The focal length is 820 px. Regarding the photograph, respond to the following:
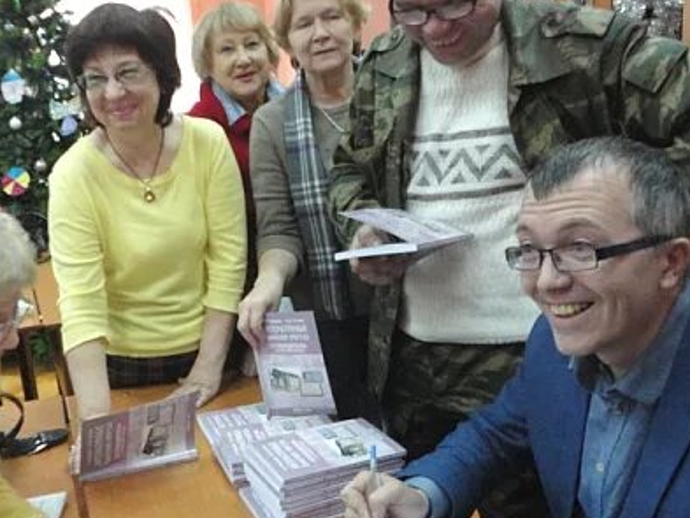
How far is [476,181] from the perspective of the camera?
63.5 inches

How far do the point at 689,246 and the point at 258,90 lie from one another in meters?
1.63

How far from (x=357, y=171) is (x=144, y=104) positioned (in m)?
0.49

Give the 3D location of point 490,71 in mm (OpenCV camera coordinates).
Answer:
(280, -364, 1613)

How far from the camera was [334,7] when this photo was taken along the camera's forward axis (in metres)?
2.08

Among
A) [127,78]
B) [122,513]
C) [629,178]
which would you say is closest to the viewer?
[629,178]

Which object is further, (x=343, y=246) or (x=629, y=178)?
(x=343, y=246)

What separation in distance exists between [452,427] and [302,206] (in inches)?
25.1

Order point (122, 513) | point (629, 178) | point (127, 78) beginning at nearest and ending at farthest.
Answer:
1. point (629, 178)
2. point (122, 513)
3. point (127, 78)

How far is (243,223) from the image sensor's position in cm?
193

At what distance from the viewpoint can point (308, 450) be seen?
144 centimetres

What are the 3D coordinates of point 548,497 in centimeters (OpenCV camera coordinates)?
(34, 40, 141)

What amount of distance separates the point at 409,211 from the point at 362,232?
0.13m

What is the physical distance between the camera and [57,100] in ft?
13.9

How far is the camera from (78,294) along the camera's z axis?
1.71 metres

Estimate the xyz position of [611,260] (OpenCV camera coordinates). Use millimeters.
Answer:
(365, 2, 1158)

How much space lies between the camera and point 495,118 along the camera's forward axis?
1.60 m

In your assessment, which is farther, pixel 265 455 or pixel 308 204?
pixel 308 204

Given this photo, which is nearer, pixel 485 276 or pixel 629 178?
pixel 629 178

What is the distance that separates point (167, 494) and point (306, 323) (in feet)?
1.34

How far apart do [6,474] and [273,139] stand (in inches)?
39.1

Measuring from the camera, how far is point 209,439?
164 cm

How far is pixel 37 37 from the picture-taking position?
4231mm
